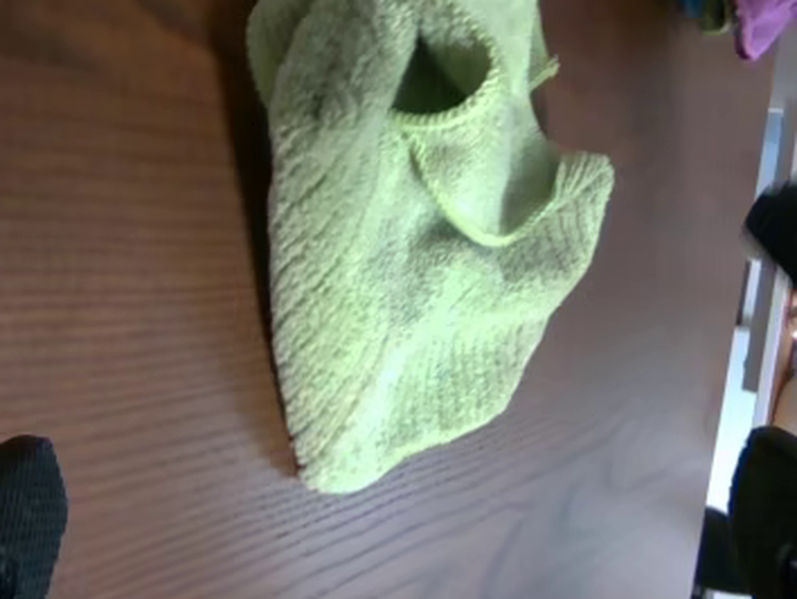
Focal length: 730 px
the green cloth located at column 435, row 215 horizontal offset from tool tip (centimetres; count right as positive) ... +1.8
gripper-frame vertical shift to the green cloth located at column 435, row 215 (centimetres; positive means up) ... -3.7
